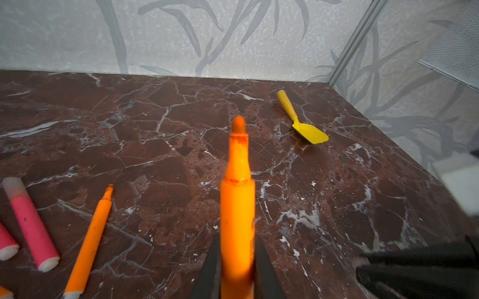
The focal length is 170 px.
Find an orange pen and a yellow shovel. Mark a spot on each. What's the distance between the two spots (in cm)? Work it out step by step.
Orange pen: at (237, 234), depth ~ 6.8 cm
Yellow shovel: at (310, 132), depth ~ 44.5 cm
Gap across the image ~ 20.3 cm
Depth gap = 44.5 - 6.8 = 37.7 cm
Distance = sqrt(gap across the image**2 + depth gap**2) = sqrt(20.3**2 + 37.7**2) = 42.8 cm
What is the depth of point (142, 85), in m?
0.425
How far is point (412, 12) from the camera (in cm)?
52.6
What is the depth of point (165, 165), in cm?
29.6
